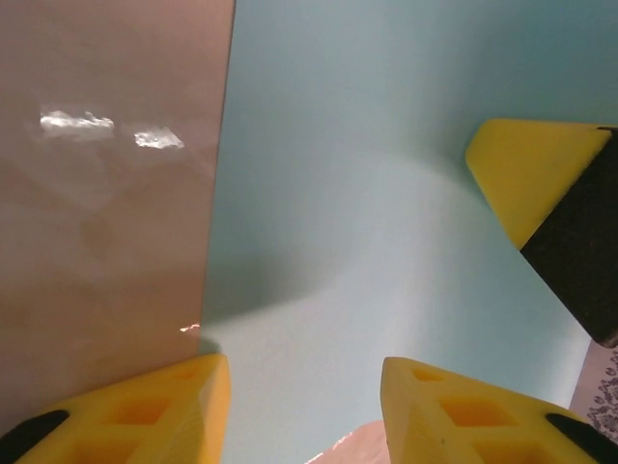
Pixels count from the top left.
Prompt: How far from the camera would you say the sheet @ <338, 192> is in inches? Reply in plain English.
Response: The camera's distance to the sheet @ <338, 192> comes out to 4.1 in.

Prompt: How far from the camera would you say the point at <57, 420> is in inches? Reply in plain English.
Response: The camera's distance to the point at <57, 420> comes out to 2.4 in.

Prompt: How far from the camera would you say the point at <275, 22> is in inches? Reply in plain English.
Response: The camera's distance to the point at <275, 22> comes out to 3.1 in.

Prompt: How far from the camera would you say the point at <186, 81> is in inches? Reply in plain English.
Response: The camera's distance to the point at <186, 81> comes out to 2.7 in.

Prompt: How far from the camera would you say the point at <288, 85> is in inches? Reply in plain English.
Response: The camera's distance to the point at <288, 85> comes out to 3.3 in.

